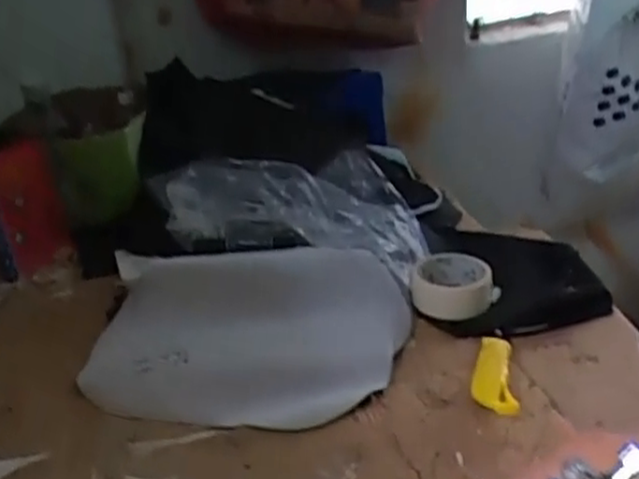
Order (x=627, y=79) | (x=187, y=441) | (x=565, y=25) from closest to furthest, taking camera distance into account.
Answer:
(x=187, y=441), (x=627, y=79), (x=565, y=25)

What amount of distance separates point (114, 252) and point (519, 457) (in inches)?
24.30

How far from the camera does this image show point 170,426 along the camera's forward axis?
75.1cm

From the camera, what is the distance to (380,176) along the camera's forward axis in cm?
107.8

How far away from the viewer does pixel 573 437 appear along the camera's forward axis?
0.71 metres

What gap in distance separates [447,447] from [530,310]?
9.45 inches

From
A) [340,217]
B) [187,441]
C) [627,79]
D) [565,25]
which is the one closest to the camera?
[187,441]

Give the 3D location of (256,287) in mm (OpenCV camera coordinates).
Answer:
(-79, 61, 919)

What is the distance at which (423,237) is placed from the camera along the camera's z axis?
98.2cm

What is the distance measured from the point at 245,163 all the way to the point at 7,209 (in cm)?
33.7

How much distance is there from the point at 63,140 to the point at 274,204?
29.6cm

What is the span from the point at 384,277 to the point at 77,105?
0.58 metres

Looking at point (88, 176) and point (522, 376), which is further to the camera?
point (88, 176)

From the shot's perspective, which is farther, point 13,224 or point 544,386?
point 13,224

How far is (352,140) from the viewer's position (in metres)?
1.55

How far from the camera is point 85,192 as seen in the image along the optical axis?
1.00 m

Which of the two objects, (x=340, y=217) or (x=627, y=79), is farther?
(x=627, y=79)

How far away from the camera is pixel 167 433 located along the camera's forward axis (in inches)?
28.97

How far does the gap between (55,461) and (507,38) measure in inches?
54.92

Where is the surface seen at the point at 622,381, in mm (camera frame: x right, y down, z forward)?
(317, 149, 777)

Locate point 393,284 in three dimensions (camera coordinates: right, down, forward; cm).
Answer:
(9.3, 5.7, 92.4)

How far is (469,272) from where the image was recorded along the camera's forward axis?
0.90 m

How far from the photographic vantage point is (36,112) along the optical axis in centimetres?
106.3
